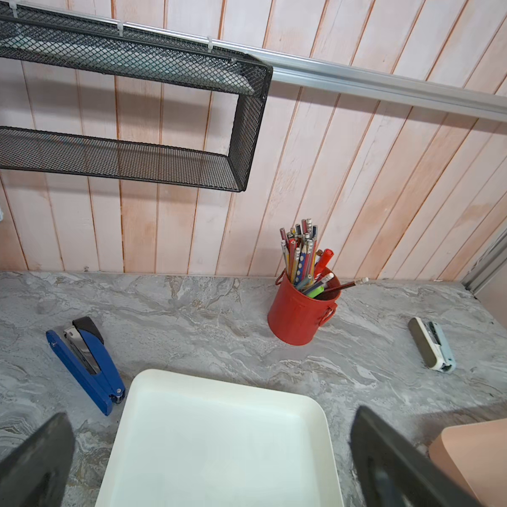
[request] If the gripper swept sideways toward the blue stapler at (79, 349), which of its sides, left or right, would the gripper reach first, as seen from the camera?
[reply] right
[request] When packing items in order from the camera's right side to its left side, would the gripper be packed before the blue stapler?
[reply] yes
